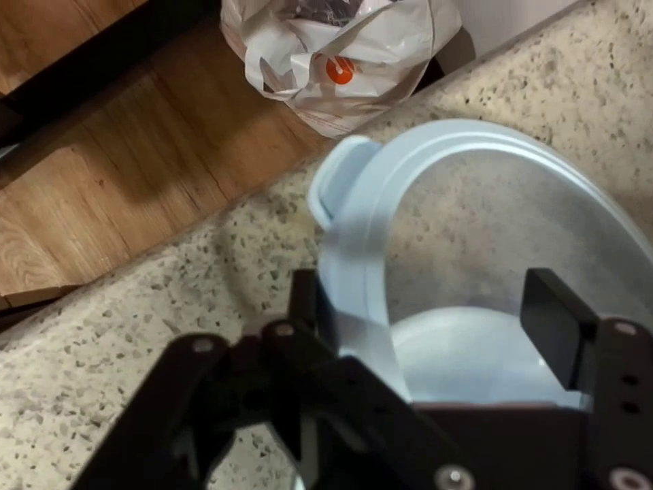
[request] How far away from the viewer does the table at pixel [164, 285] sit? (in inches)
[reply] 8.2
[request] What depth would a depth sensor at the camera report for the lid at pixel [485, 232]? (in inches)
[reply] 9.4
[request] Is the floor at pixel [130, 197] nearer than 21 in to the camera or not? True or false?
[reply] false
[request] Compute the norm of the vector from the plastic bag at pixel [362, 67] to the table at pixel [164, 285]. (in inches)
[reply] 25.7
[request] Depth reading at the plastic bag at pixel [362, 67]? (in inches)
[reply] 30.6
